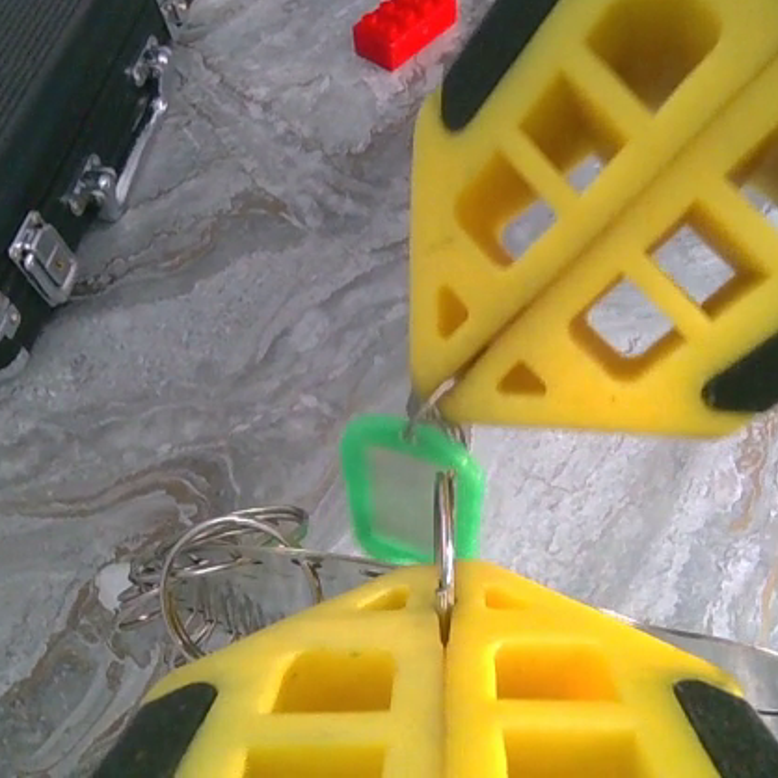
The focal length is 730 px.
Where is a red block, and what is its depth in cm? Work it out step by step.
Position in the image: (406, 23)
Endpoints: (388, 0), (422, 46)
Apparent size = sqrt((422 - 388)**2 + (46 - 0)**2) = 57 px
Actual size ~ 3.4 cm
Depth = focal length * actual size / apparent size = 730 * 3.4 / 57 = 43.5 cm
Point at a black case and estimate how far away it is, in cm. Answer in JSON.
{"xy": [0, 34], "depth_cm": 36.6}
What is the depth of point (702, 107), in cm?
6.9
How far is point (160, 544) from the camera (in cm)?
29.3
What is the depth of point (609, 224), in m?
0.077
